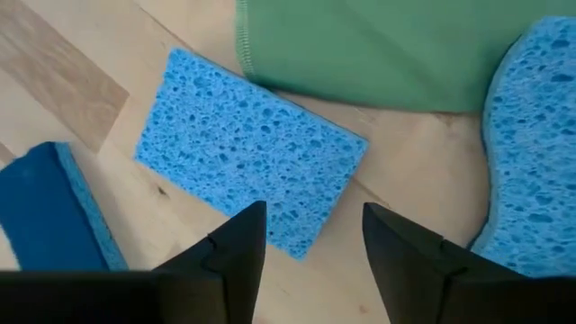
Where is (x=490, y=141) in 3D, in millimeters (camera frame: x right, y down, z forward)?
(78, -9, 112)

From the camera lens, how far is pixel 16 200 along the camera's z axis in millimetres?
182

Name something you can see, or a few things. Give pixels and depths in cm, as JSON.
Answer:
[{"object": "green cloth", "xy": [378, 45], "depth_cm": 12.9}, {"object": "light-blue sponge", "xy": [250, 150], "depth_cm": 13.6}]

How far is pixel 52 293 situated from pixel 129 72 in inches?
6.34

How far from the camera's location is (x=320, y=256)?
150 mm

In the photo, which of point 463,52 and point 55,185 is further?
point 55,185

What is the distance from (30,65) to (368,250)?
0.231 m

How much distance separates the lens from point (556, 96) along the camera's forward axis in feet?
0.329

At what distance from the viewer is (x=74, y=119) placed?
0.182m

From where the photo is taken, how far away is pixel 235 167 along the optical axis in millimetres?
139

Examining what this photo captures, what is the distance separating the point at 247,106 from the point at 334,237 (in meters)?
0.077

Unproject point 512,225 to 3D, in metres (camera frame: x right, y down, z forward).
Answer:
(0.087, 0.024, 0.112)

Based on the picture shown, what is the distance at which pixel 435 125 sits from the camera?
12.9 cm

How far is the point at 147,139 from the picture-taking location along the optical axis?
0.491 feet

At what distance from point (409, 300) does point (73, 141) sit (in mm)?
206

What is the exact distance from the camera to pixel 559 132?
0.102 meters

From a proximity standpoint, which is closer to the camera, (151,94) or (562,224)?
(562,224)

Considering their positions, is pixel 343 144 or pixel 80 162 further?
pixel 80 162
